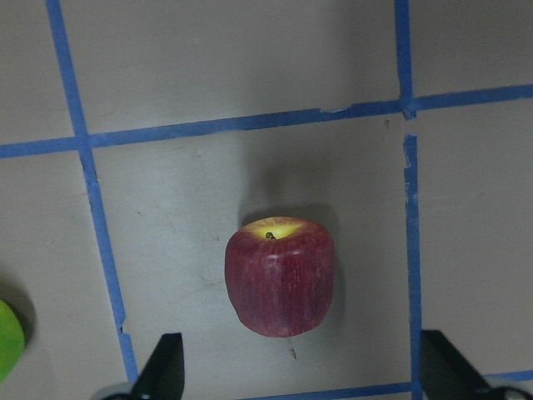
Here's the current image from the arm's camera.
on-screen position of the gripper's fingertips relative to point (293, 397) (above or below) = Above.
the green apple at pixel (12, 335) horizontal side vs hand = Left.
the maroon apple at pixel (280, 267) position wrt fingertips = Left 0.01 m, up 0.01 m, forward 0.07 m.
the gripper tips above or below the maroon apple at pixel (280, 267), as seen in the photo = Below.
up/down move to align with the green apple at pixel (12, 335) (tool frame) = Down 0.06 m.
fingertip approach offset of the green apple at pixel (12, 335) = 0.13 m.
